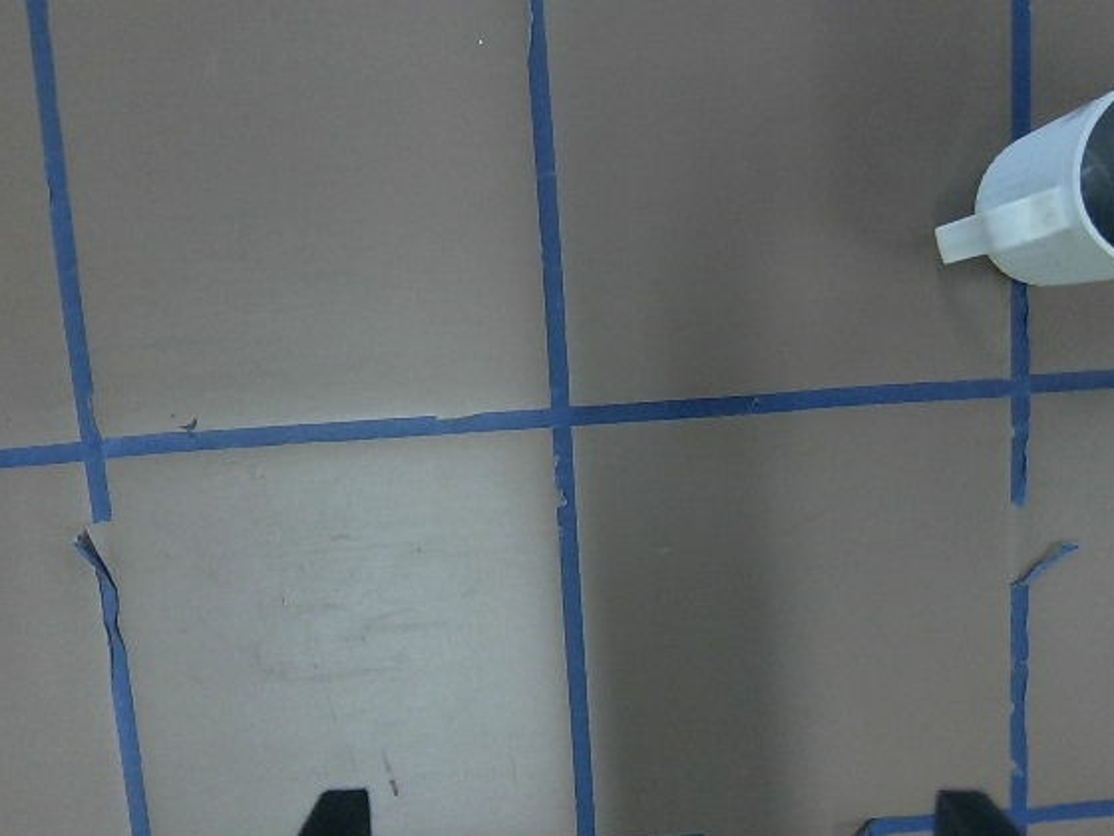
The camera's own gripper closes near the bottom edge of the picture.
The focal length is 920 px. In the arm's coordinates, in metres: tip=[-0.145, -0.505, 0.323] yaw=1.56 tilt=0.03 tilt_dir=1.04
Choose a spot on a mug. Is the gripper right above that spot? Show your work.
Mug: at (1109, 180)
Spot straight below the gripper: (583, 517)
Error right in the image ~ 0.262 m
Error up in the image ~ 0.169 m
Image right, in the arm's axes = (cos(yaw), sin(yaw)) = (cos(1.56), sin(1.56)) = (0.011, 1.000)
Image up, in the arm's axes = (-sin(yaw), cos(yaw)) = (-1.000, 0.011)
Move = error right * image right + error up * image up = 0.262 * (0.011, 1.000) + 0.169 * (-1.000, 0.011) = (-0.166, 0.264) m
Goal = tip + move = (-0.145, -0.505) + (-0.166, 0.264) = (-0.311, -0.241) m
Length of the move = sqrt((-0.166)**2 + 0.264**2) = 0.312 m
Lined up (within 0.02 m)? 0.312 >= 0.02, so no
